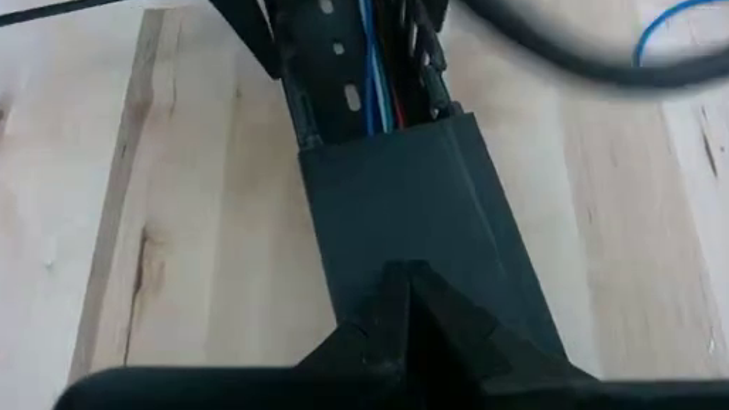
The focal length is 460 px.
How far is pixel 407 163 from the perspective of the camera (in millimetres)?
109

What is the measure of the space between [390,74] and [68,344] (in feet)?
0.405

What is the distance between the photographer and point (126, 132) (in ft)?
0.507

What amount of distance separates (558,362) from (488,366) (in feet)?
0.034

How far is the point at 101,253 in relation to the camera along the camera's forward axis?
0.143 metres

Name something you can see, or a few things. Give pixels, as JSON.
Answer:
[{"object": "blue wire", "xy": [695, 0]}]

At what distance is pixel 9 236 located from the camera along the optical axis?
145 mm

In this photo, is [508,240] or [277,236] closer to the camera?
[508,240]

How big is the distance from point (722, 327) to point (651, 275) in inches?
0.95

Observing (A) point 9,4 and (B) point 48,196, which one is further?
(A) point 9,4

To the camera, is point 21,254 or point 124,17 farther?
point 124,17

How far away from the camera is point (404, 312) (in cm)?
7.8

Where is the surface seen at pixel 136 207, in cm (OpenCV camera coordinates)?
(-7.4, 0.1, 14.7)

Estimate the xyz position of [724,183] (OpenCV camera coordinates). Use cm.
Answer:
(11.7, -0.7, 14.8)

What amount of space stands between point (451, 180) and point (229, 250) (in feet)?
0.246

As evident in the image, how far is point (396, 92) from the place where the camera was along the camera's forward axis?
12.4 cm

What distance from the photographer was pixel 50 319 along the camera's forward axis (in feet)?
0.453

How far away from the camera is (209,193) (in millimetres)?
148
